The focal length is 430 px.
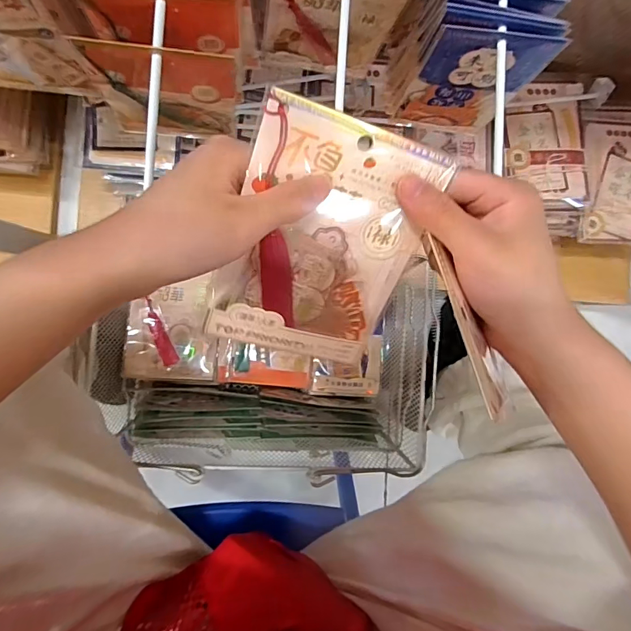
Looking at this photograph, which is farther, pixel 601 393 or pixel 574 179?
pixel 574 179

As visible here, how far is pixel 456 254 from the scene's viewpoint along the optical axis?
212 millimetres

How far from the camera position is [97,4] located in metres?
0.265

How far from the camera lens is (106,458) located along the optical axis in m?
0.380

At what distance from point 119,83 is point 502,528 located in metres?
0.435

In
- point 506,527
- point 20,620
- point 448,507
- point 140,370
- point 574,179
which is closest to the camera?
point 20,620

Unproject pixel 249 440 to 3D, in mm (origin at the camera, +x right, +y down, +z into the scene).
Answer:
(-77, 144, 508)

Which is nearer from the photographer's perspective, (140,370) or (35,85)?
(35,85)

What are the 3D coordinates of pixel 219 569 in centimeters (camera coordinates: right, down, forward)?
(-8.0, 21.0, 36.8)

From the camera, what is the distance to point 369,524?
1.368 feet

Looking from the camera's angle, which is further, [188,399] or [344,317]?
[188,399]

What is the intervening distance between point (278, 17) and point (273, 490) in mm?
641

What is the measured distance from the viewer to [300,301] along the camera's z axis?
0.802 ft

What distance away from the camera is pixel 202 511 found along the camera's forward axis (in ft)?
1.536

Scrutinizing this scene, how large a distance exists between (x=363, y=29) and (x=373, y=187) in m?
0.206

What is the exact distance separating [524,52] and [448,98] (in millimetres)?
68

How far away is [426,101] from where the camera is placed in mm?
367

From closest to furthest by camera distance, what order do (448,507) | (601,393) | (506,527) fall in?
(601,393)
(506,527)
(448,507)

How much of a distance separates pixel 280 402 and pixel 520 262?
14.57 inches

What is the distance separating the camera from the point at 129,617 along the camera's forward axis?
334mm

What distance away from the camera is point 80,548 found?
1.018ft

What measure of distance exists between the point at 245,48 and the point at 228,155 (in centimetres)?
24.0

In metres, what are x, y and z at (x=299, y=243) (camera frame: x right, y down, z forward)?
(-0.009, -0.039, 0.227)
